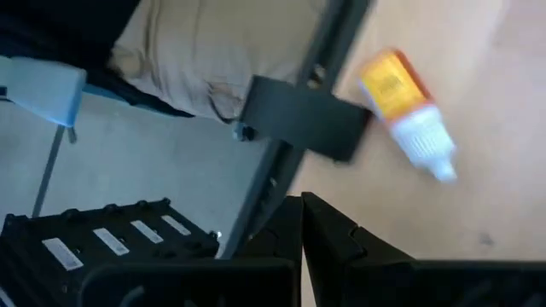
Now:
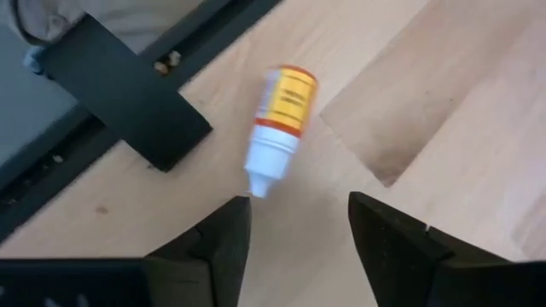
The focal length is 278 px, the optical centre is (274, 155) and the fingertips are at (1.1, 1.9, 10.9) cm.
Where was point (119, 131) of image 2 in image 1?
[303, 145]
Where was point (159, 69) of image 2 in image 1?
[313, 87]
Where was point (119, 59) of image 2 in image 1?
[284, 95]
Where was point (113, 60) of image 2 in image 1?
[282, 99]
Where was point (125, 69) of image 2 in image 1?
[291, 100]
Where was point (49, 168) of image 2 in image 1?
[271, 193]
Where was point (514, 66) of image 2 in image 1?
out of view
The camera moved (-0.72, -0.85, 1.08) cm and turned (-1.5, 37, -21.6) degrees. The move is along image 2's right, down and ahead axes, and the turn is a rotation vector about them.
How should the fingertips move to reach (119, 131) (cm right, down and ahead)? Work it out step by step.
Same point in image 1: (303, 145)
Lens distortion: small
Without the rotation = (303, 145) rotated by (1.5, -37, 21.6) degrees = (116, 111)
Parallax in y = 111 - 131 = -20 px
Pixels from centre = 111 - 155 = -44 px
Depth = (focal length * move down - pixels from centre * move ahead) / parallax = (278 * (-0.85) - (-44) * 1.08) / (-20) = (-236.3 - (-47.52)) / (-20) = -188.78 / (-20) = 9.4 cm
Right of the camera = (x - centre x) * depth / focal length = (119 - 274) * 9.4 / 278 = -5.2 cm
Down from the camera = (y - centre y) * depth / focal length = (131 - 155) * 9.4 / 278 = -0.8 cm
From the fingertips = (right, down, depth) - fingertips = (-5.2, -0.8, 9.4) - (1.1, 1.9, 10.9) = (-6.3, -2.7, -1.5) cm
Is that point where the fingertips would close? no
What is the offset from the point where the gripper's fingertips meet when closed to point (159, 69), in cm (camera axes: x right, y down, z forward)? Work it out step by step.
Same point in image 1: (313, 87)
Lens distortion: small
Without the rotation = (313, 87) rotated by (1.5, -37, 21.6) degrees = (153, 57)
Parallax in y = 57 - 69 = -12 px
Pixels from centre = 57 - 155 = -98 px
Depth = (focal length * move down - pixels from centre * move ahead) / parallax = (278 * (-0.85) - (-98) * 1.08) / (-12) = (-236.3 - (-105.84)) / (-12) = -130.46 / (-12) = 10.9 cm
Right of the camera = (x - centre x) * depth / focal length = (159 - 274) * 10.9 / 278 = -4.5 cm
Down from the camera = (y - centre y) * depth / focal length = (69 - 155) * 10.9 / 278 = -3.4 cm
From the fingertips = (right, down, depth) - fingertips = (-4.5, -3.4, 10.9) - (1.1, 1.9, 10.9) = (-5.6, -5.3, 0.0) cm
Is that point where the fingertips would close? no
